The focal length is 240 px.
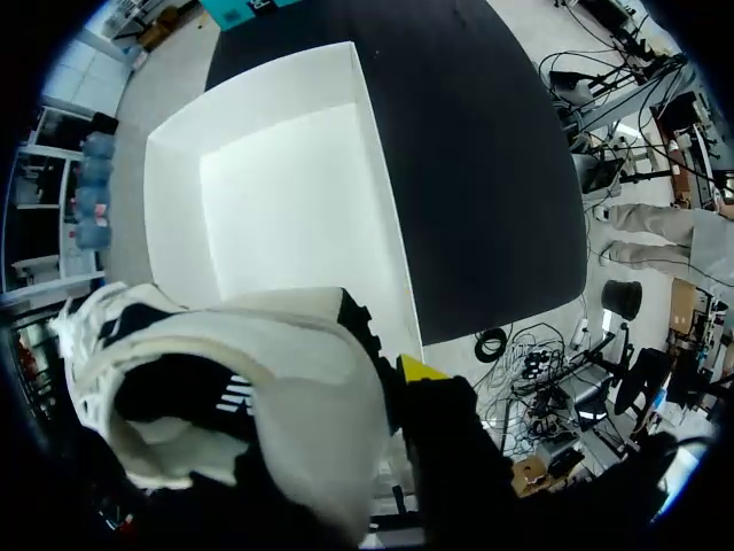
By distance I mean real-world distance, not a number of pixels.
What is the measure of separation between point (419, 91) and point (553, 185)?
288 millimetres

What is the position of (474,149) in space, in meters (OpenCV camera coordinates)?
(0.161, -0.191, 0.325)

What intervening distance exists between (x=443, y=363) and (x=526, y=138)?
1.15m

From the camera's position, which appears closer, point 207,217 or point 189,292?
point 189,292

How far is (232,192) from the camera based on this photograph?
0.33 m

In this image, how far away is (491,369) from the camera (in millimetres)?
1193

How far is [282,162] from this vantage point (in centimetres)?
32.4

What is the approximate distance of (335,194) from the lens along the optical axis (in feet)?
1.09

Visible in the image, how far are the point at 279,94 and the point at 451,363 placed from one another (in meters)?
1.33

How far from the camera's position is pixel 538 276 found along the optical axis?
1.141ft

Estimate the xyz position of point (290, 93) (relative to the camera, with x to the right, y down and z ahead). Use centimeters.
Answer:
(-11.1, -24.1, 25.1)

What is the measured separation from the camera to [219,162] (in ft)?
1.04

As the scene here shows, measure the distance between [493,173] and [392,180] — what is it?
0.543 feet

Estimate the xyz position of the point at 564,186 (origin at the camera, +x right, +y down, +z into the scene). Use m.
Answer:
(0.361, -0.157, 0.326)

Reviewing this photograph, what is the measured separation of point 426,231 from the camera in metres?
0.34

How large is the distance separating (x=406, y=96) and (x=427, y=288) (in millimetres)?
311

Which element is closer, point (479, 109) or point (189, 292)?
point (189, 292)

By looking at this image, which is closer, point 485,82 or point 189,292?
point 189,292

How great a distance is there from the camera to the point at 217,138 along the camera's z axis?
0.28m

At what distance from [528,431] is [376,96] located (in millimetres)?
1935

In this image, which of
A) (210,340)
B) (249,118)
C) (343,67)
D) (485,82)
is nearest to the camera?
(210,340)

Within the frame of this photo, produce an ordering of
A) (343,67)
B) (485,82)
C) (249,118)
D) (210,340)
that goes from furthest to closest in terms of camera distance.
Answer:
(485,82) → (249,118) → (343,67) → (210,340)

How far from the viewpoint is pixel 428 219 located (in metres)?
0.34
